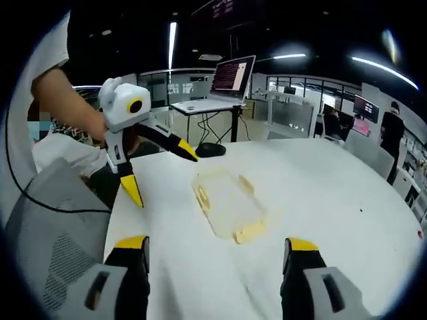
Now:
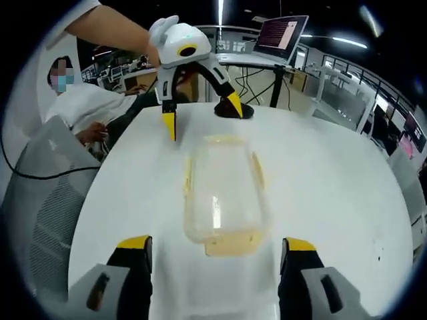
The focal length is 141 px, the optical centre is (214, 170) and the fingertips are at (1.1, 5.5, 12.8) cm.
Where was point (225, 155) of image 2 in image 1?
[219, 182]
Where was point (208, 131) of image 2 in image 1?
[197, 168]
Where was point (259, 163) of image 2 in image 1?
[247, 180]
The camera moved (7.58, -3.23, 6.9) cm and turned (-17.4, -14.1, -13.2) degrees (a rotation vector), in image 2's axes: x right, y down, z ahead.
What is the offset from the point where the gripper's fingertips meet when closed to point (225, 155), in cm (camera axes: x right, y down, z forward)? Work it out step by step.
Match in image 1: (219, 182)
Lens distortion: small
With the camera's turn undone = (219, 182) rotated by (17.4, 14.1, 13.2) degrees = (257, 144)
Parallax in x = 257 - 225 = 32 px
Pixels from centre = 257 - 214 = 43 px
Depth = (focal length * move right - pixels from centre * move ahead) / parallax = (141 * 7.58 - 43 * 6.9) / 32 = (1068.78 - 296.7) / 32 = 772.08 / 32 = 24.1 cm
Right of the camera: about 2.0 cm
Down from the camera: about -2.7 cm
Offset = (right, down, depth) - fingertips = (2.0, -2.7, 24.1) - (1.1, 5.5, 12.8) = (0.9, -8.2, 11.3) cm
Between the fingers? no
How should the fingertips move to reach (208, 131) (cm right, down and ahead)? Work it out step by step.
Match in image 1: (197, 168)
Lens distortion: small
With the camera's turn undone = (197, 168) rotated by (17.4, 14.1, 13.2) degrees = (238, 124)
Parallax in x = 238 - 208 = 30 px
Pixels from centre = 238 - 214 = 24 px
Depth = (focal length * move right - pixels from centre * move ahead) / parallax = (141 * 7.58 - 24 * 6.9) / 30 = (1068.78 - 165.6) / 30 = 903.18 / 30 = 30.1 cm
Right of the camera: about -1.2 cm
Down from the camera: about -8.7 cm
Offset = (right, down, depth) - fingertips = (-1.2, -8.7, 30.1) - (1.1, 5.5, 12.8) = (-2.3, -14.2, 17.3) cm
Between the fingers? no
